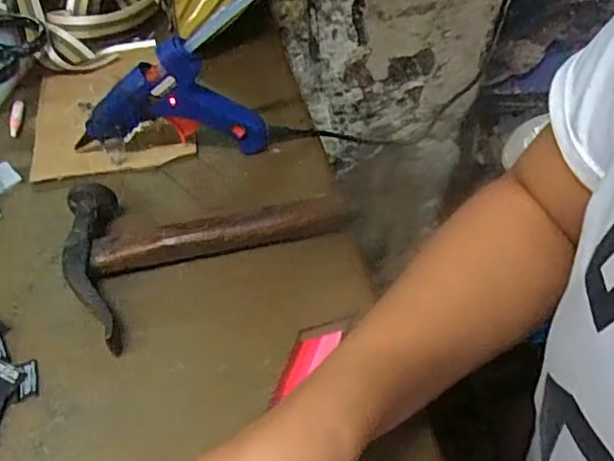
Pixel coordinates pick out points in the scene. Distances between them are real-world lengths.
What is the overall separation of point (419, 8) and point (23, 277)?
408 millimetres

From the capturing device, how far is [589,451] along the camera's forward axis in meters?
0.218

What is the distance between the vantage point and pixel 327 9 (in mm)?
562

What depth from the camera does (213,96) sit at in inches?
16.87

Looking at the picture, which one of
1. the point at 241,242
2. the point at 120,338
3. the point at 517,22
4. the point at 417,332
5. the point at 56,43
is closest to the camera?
the point at 417,332

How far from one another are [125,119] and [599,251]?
32.2 centimetres

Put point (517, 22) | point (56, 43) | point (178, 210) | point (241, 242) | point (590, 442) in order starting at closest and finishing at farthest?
point (590, 442), point (241, 242), point (178, 210), point (56, 43), point (517, 22)

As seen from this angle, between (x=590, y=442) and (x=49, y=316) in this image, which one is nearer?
(x=590, y=442)

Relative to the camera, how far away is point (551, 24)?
776 millimetres

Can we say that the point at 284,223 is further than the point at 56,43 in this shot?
No

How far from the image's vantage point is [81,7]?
604 millimetres

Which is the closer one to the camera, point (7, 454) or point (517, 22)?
point (7, 454)

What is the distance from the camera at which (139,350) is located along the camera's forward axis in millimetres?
342

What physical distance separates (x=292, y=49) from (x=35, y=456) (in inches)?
18.40

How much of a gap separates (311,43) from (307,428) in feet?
1.532

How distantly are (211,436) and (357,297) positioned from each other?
0.395ft

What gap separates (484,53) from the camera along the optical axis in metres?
0.601

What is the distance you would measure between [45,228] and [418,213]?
50.2 cm

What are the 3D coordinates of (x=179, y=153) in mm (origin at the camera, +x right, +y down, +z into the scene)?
(-100, -60, 457)

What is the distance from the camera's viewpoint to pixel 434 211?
2.620 feet

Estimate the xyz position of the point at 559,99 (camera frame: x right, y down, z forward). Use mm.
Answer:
(126, -66, 303)

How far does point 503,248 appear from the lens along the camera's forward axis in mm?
313

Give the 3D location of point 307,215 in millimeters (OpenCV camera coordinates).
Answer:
(0, -10, 390)
